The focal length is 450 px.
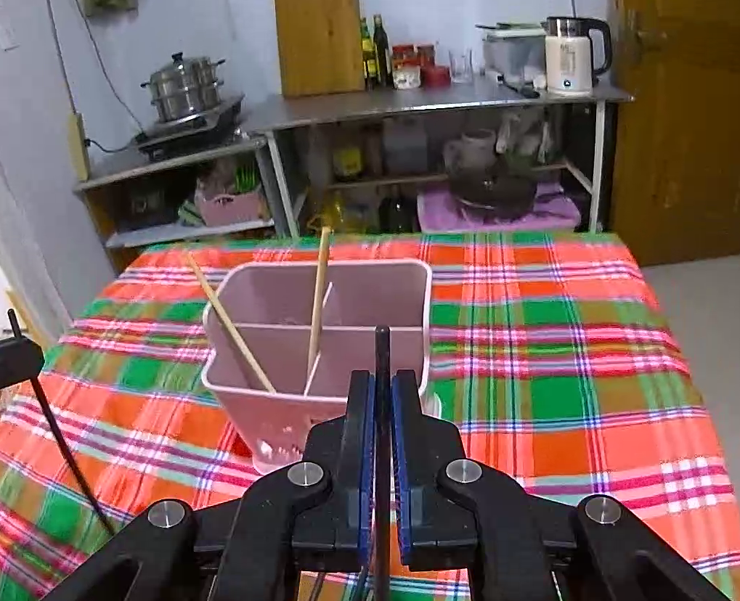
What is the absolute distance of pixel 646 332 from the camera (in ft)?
1.245

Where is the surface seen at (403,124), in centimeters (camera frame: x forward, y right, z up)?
(151.9, 11.9, 63.1)

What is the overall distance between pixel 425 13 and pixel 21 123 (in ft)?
4.740

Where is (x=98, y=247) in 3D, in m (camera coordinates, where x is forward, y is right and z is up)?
(1.441, -1.015, 0.184)

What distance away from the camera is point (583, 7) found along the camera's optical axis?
1.291 meters

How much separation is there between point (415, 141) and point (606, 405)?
1383 millimetres

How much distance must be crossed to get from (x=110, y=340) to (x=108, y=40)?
159.8cm

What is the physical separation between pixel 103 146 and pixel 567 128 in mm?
1782

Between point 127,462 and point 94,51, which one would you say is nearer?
point 127,462

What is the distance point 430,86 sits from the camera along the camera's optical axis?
1.403m

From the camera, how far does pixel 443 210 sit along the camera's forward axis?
1496 mm

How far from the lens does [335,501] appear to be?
7.5 cm

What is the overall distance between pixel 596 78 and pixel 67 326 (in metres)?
1.968

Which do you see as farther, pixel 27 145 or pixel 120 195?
pixel 120 195

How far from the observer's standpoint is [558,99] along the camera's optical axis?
109.5 cm

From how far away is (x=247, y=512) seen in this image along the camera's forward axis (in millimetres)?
69

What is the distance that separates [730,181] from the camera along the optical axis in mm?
1326

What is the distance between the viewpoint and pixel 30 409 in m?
0.417

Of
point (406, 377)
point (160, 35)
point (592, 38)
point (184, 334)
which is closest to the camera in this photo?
point (406, 377)

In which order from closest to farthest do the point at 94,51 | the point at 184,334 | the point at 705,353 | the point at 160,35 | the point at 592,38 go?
1. the point at 184,334
2. the point at 592,38
3. the point at 705,353
4. the point at 94,51
5. the point at 160,35

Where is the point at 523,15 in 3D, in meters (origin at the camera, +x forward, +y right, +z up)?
(1.342, 0.572, 1.050)

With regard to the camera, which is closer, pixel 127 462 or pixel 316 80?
pixel 127 462

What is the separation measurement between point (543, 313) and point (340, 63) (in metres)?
1.360
